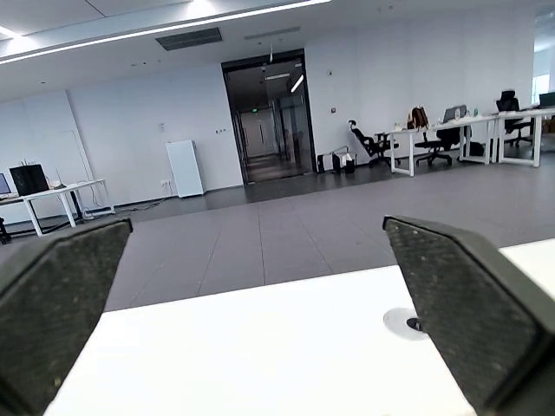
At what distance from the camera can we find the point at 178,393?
0.969 ft

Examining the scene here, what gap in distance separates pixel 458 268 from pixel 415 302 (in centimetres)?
2.4

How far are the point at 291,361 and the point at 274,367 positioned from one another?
0.022 metres

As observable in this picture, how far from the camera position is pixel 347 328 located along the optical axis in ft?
1.167

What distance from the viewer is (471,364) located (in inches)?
2.36

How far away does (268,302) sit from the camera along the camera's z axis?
0.440m

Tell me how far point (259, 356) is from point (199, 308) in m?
0.163

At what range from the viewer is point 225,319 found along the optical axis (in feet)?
1.357

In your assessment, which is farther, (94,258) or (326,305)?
(326,305)

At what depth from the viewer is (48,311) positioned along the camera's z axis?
6.1 centimetres

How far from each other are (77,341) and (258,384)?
270 millimetres

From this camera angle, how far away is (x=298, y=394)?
0.893 feet

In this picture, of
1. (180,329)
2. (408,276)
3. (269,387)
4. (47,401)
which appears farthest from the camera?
(180,329)

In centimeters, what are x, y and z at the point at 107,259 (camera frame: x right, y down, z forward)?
(-5.3, 1.4, 8.5)

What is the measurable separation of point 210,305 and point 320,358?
0.217m

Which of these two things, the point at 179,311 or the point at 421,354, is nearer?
the point at 421,354

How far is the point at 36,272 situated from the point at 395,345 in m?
0.355

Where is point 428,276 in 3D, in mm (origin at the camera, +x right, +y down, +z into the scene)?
(44, 17, 74)

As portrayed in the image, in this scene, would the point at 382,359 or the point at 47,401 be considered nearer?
the point at 47,401

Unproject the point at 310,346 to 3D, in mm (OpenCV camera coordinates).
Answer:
(47, 164, 334)

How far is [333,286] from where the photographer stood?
0.456 meters

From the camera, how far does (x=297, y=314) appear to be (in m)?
0.401

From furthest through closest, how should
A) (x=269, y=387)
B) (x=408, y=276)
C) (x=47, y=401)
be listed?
(x=269, y=387) > (x=408, y=276) > (x=47, y=401)
